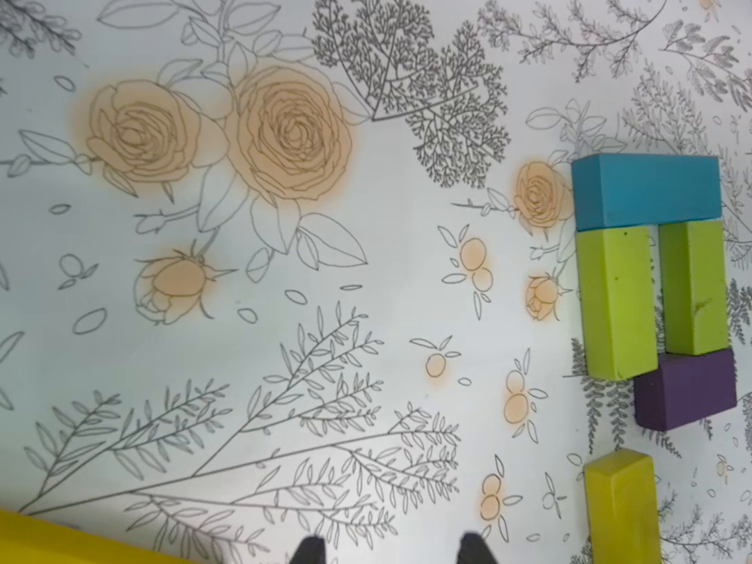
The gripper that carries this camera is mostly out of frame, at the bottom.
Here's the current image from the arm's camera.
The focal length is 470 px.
Would moving the gripper 5 cm in its pointing direction leave it still before the long yellow block @ [621, 475]? Format: JSON
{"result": true}

Would moving the gripper 9 cm in its pointing direction leave it still before the purple block @ [686, 390]? Format: JSON
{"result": true}

Would moving the gripper 30 cm in its pointing direction leave it still before the light blue block @ [630, 191]? Format: JSON
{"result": false}

Say whether the arm needs to shift left or right to align with the light blue block @ [630, 191]. Format: JSON
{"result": "right"}

how much do we shift the wrist sideways to center the fingers on the long yellow block @ [621, 475]
(Unit: cm) Format: JSON Count right as positive.
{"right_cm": 10.0}

